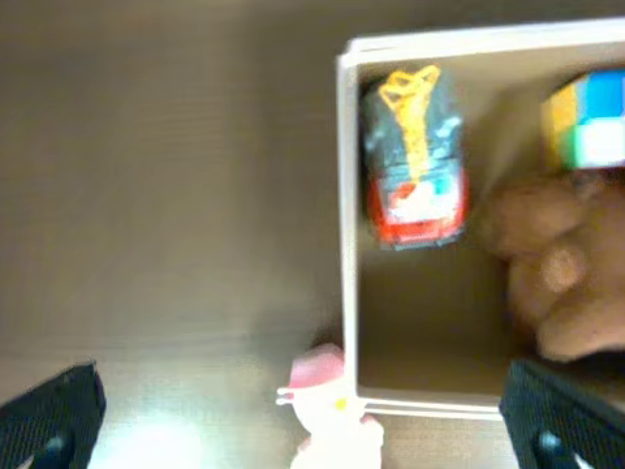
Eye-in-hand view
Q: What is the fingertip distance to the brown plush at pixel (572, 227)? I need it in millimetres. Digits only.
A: 200
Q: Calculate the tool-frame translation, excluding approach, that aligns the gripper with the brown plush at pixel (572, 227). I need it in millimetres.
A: 144 to the right, 24 down
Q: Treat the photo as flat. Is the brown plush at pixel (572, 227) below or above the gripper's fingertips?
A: above
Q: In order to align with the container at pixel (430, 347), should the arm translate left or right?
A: right
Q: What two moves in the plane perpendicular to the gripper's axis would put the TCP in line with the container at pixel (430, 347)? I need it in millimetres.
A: 91 to the right, 138 down
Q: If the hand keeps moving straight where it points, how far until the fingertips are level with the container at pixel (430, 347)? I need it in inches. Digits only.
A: 6.8
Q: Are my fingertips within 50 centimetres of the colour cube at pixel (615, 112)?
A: yep
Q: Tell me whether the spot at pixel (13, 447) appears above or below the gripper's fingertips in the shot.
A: below
